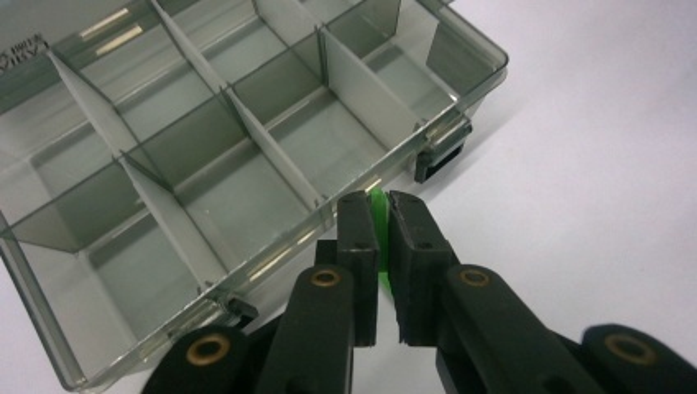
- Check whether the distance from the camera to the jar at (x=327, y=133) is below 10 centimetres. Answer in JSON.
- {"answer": null}
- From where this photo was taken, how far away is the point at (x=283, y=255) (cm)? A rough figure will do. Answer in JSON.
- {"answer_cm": 14}
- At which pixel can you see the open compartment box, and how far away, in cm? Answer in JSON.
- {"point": [247, 148], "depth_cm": 18}
